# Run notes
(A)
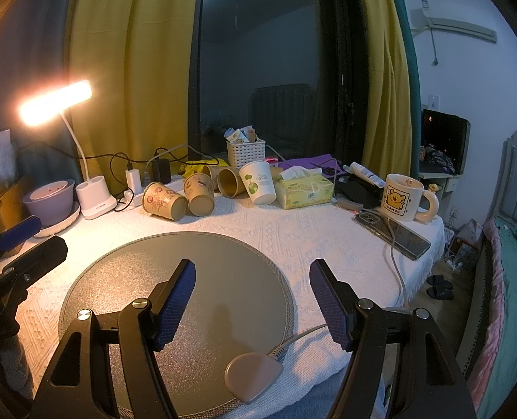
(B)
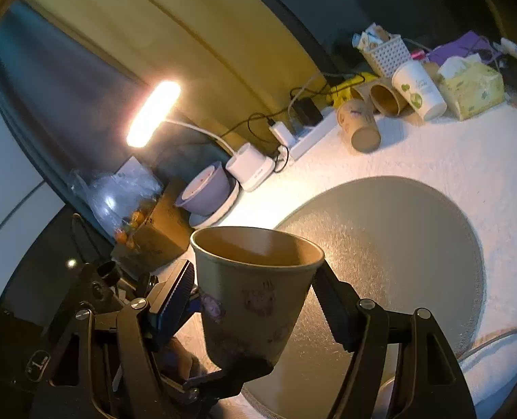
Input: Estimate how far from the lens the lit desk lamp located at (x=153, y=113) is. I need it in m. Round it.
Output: 0.34 m.
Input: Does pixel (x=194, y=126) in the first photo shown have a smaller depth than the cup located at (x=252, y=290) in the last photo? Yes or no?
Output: No.
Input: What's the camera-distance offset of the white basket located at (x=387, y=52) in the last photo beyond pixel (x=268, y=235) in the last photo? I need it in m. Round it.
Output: 0.15 m.
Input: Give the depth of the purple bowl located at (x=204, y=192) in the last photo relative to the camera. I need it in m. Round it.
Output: 0.49 m.
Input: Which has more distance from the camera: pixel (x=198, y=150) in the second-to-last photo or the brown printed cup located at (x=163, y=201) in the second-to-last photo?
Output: Pixel (x=198, y=150) in the second-to-last photo.
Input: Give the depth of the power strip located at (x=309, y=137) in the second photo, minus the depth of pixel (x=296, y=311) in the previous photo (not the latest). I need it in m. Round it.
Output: 0.23 m.
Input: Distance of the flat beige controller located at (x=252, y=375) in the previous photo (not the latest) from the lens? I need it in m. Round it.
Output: 0.14 m.
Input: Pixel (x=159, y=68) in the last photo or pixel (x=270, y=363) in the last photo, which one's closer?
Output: Pixel (x=270, y=363) in the last photo.
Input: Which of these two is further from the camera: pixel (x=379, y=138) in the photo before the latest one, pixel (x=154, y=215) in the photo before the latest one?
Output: Pixel (x=379, y=138) in the photo before the latest one.
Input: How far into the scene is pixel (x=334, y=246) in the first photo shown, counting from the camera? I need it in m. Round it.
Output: 0.33 m.
